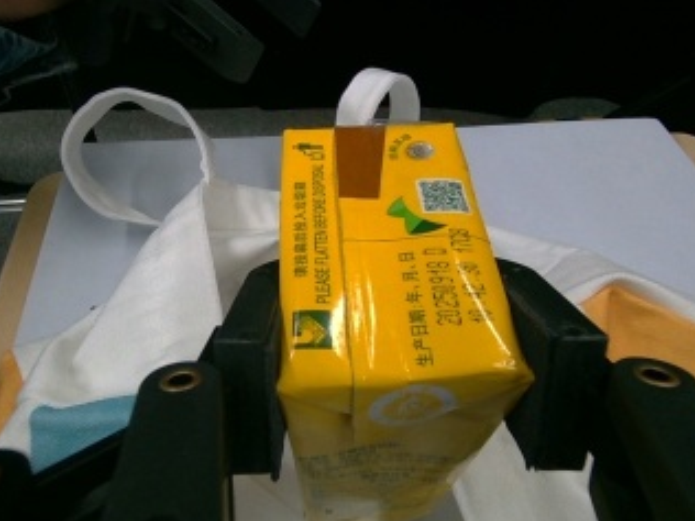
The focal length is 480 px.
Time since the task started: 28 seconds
[request] Are the camera and point [12, 403] less than 10 centimeters apart? Format: JSON
[reply] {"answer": false}
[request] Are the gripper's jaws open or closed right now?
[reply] The jaws are closed around an object, held apart by it.
[request] The yellow carton seen at [392, 317] is how far from the camera in centimetres? Format: JSON
[reply] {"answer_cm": 7.2}
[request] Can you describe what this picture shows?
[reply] A dark gripper holds a yellow drink carton with printed Chinese and English text above a white cloth bag on a pale table.
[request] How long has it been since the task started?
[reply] It has been 28 seconds since the task started.
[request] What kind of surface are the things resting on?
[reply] They are on a pale, flat tabletop with a light brown edge.
[request] Which sits closer to the camera, point [84, 185] or point [601, 172], in this frame? Format: JSON
[reply] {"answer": "point [84, 185]"}
